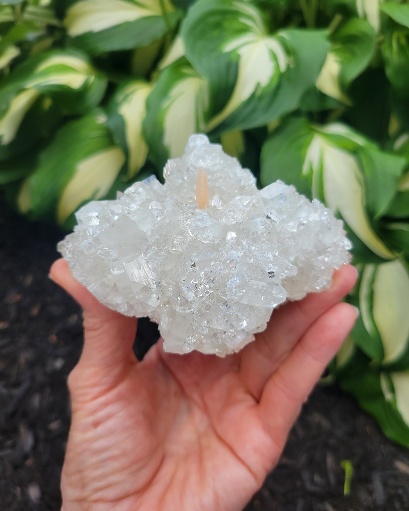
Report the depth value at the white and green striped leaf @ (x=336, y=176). 46 centimeters
